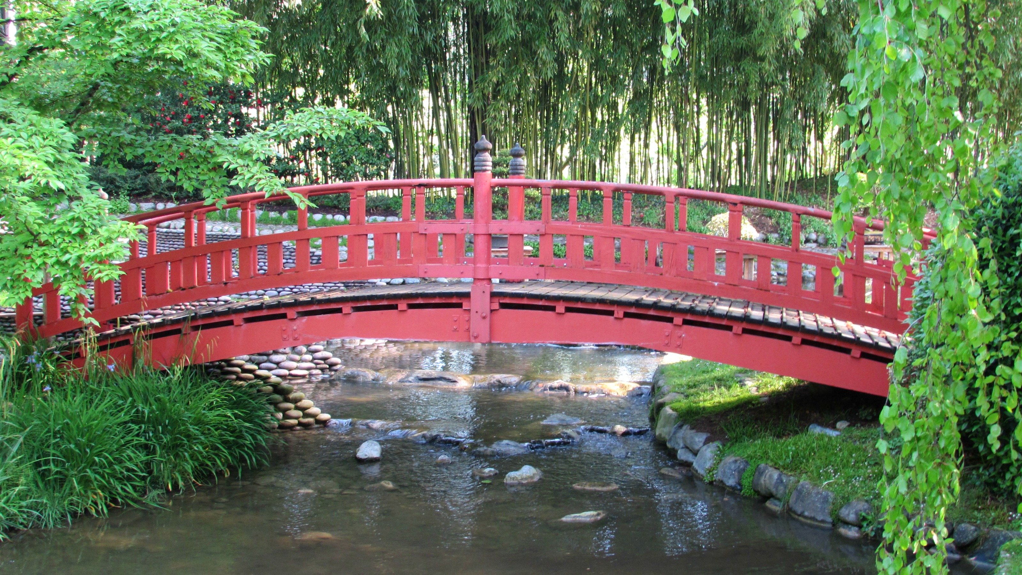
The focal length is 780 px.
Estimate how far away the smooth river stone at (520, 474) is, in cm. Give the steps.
Edge pixels: (504, 479), (541, 472)
Real size ≈ 26.5 cm
Size in pixels = √((541 − 504)² + (479 − 472)²) = 38 px
Distance from the camera = focal length × real size ÷ size in pixels = 780 × 26.5 ÷ 38 = 543.9 cm
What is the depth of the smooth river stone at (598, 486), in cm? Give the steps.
Edge pixels: (572, 486), (618, 486)
Real size ≈ 31.4 cm
Size in pixels = 618 − 572 = 46 px
Distance from the camera = focal length × real size ÷ size in pixels = 780 × 31.4 ÷ 46 = 532.4 cm
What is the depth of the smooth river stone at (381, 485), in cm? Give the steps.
Edge pixels: (364, 488), (398, 487)
Real size ≈ 22.8 cm
Size in pixels = √((398 − 364)² + (488 − 487)²) = 34 px
Distance from the camera = focal length × real size ÷ size in pixels = 780 × 22.8 ÷ 34 = 523.1 cm
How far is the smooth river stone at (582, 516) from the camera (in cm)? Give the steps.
Edge pixels: (559, 520), (606, 515)
Real size ≈ 28.4 cm
Size in pixels = √((606 − 559)² + (520 − 515)²) = 47 px
Distance from the camera = focal length × real size ÷ size in pixels = 780 × 28.4 ÷ 47 = 471.3 cm
